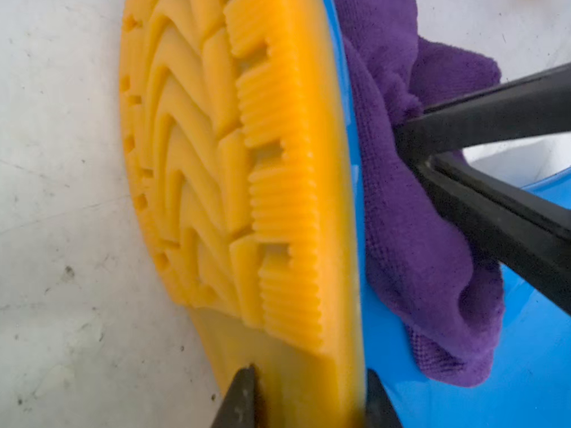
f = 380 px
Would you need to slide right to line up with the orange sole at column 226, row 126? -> No
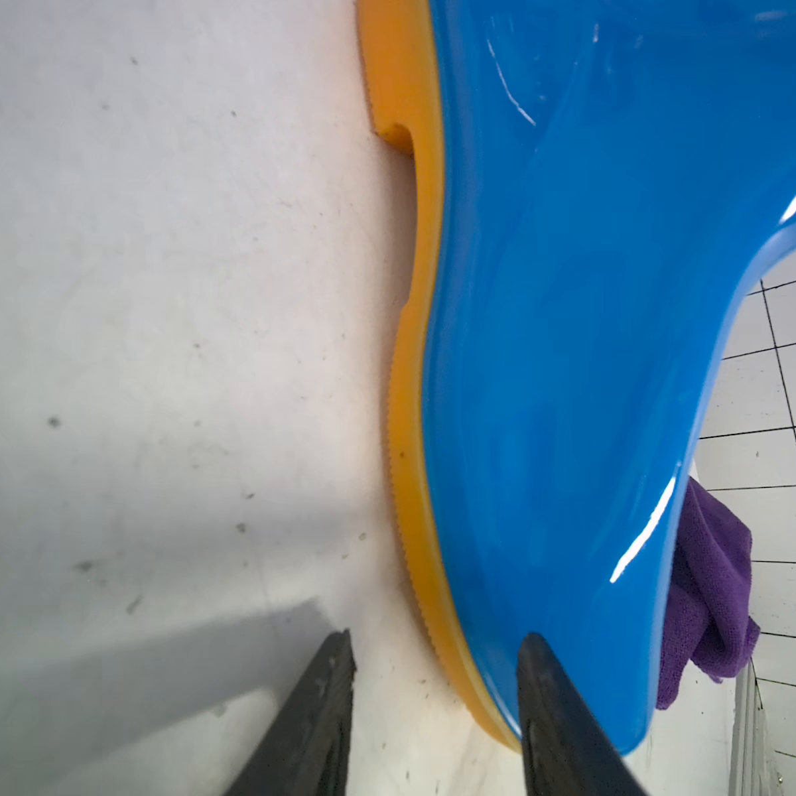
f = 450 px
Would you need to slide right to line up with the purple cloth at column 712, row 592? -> Yes
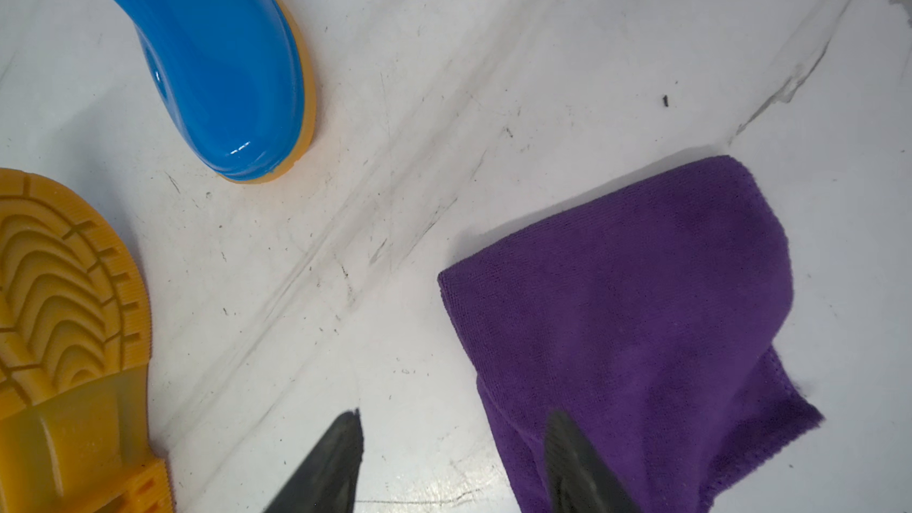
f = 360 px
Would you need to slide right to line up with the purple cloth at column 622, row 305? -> Yes
